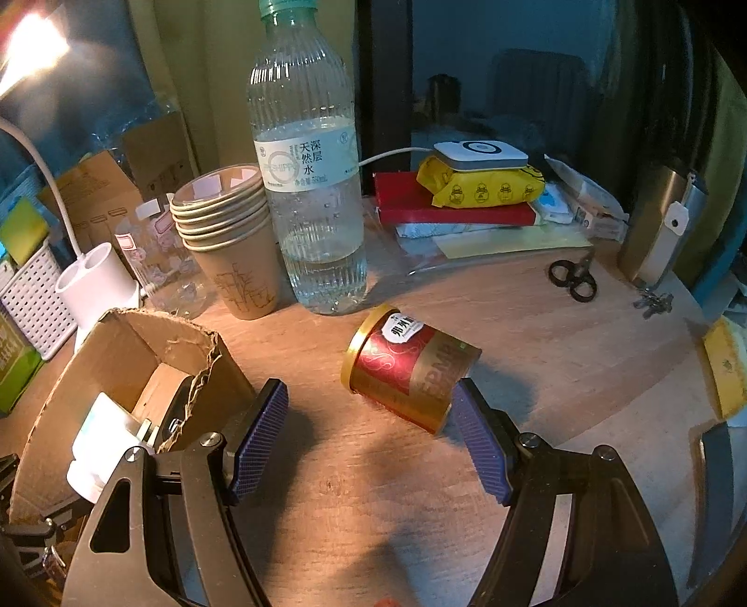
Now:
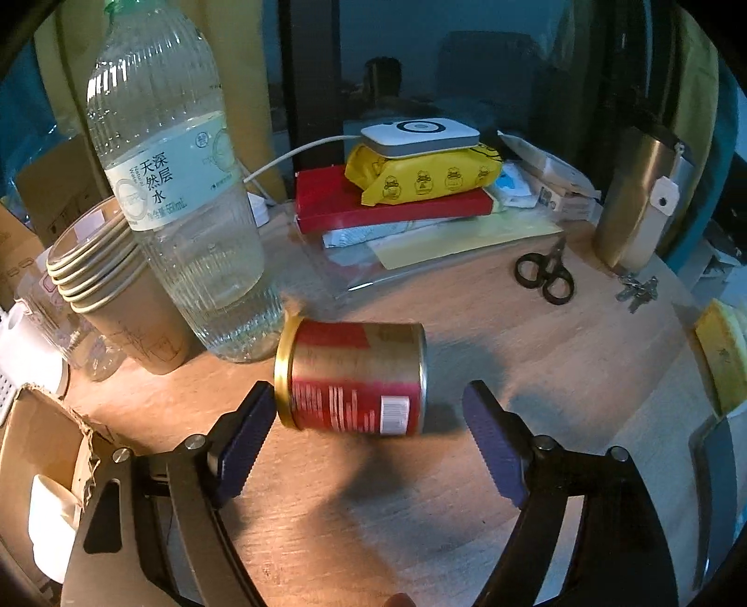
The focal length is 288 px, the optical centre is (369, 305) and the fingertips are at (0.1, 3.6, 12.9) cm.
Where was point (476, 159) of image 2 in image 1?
[524, 178]
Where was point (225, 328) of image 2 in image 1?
[318, 283]
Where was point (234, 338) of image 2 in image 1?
[324, 292]
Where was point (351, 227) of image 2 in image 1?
[421, 223]
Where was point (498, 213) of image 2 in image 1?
[539, 225]
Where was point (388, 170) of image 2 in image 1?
[455, 180]
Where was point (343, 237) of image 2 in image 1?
[414, 230]
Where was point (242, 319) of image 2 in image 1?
[334, 279]
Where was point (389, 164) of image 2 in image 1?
[456, 175]
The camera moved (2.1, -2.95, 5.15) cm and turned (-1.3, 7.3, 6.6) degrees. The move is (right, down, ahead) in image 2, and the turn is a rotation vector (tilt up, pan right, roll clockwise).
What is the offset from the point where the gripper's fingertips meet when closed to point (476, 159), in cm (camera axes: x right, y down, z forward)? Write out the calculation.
Same point in image 1: (524, 178)
Lens distortion: too large to triangulate
Estimated depth ≈ 21.5 cm
Right of the camera ≈ 9.3 cm
Down from the camera ≈ -12.6 cm
Offset = (right, down, depth) - fingertips = (9.3, -12.6, 21.5) - (0.1, 3.6, 12.9) = (9.2, -16.2, 8.6) cm
Between the fingers? no
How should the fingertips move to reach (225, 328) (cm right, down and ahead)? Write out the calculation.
Same point in image 1: (318, 283)
Lens distortion: too large to triangulate
Estimated depth ≈ 15.1 cm
Right of the camera ≈ -8.3 cm
Down from the camera ≈ 1.3 cm
Offset = (right, down, depth) - fingertips = (-8.3, 1.3, 15.1) - (0.1, 3.6, 12.9) = (-8.4, -2.3, 2.2) cm
Between the fingers? no
